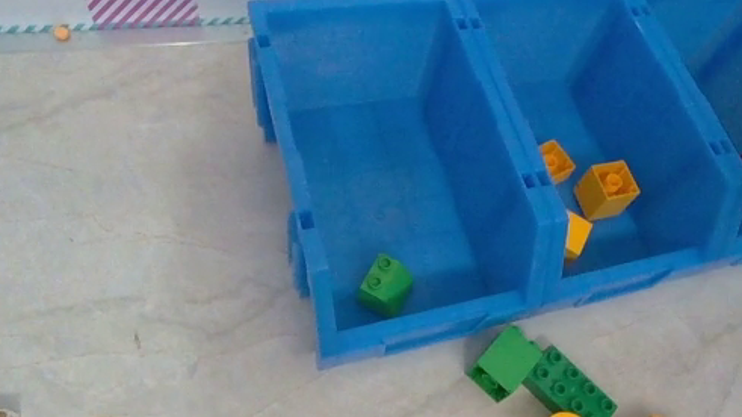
Q1. Does the green brick at [513, 355] have a width below 2 cm? Answer in JSON.
A1. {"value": false}

Q2. State which way the green brick at [513, 355] must move sideways for it to be horizontally centred in the photo. Answer in JSON.
A2. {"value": "left"}

